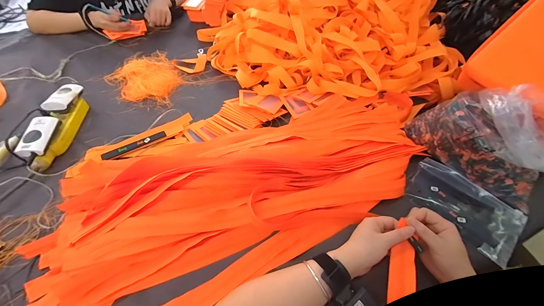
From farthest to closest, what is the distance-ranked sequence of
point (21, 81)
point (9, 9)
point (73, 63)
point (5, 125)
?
point (9, 9) → point (73, 63) → point (21, 81) → point (5, 125)

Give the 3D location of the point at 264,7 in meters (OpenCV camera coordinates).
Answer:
(-0.023, -0.452, 0.744)

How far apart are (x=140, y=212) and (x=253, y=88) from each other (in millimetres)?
443

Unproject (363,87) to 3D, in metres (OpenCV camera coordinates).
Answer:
(0.249, -0.178, 0.656)

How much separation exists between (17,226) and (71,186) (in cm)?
11.1

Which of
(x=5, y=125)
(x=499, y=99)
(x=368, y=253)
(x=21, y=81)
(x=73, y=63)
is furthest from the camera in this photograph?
(x=73, y=63)

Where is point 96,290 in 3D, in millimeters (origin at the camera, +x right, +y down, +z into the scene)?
(-264, 206, 361)

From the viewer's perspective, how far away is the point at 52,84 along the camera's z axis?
70.3 cm

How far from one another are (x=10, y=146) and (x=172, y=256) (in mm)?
420

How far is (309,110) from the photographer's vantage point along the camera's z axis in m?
0.621

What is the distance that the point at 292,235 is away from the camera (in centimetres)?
42.9

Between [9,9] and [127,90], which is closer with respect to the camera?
[127,90]

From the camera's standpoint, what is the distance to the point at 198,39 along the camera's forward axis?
87.5 centimetres

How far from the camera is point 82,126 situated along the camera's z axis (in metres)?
0.611

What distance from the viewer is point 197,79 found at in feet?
2.378

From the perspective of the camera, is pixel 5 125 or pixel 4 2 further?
pixel 4 2

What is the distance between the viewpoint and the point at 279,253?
414 millimetres

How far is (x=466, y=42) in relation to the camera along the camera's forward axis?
70.5 centimetres

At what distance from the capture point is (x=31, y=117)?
0.530 m

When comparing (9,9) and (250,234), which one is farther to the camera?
(9,9)

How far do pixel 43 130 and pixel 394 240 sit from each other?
28.29 inches

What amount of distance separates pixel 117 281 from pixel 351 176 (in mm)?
434

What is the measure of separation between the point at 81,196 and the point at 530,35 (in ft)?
3.841
